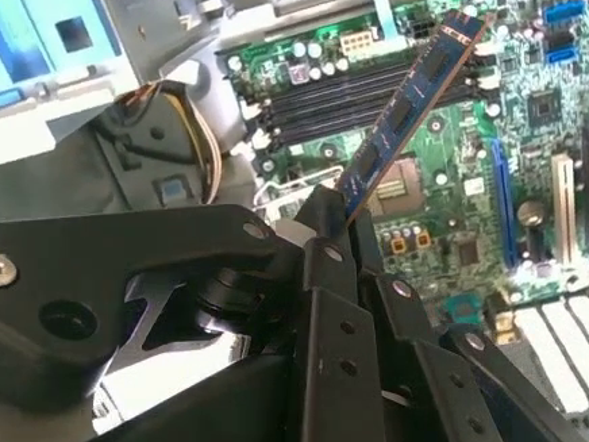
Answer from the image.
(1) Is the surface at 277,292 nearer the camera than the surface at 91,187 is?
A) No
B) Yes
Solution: B
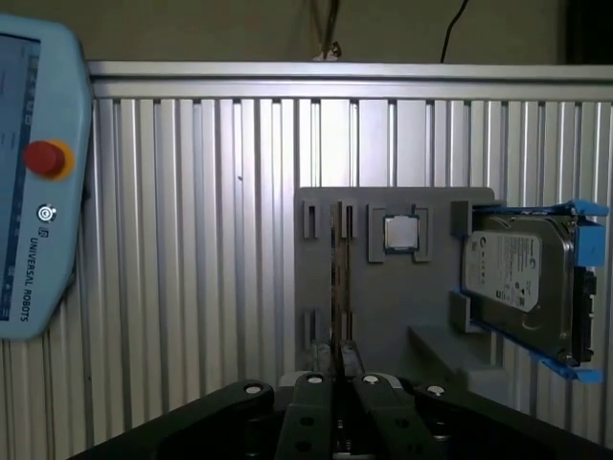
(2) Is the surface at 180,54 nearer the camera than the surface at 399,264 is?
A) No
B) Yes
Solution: A
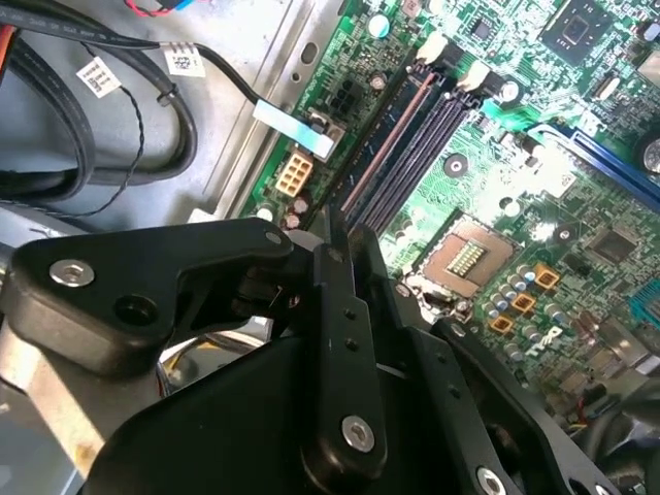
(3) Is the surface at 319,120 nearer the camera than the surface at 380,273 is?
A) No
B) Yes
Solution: A
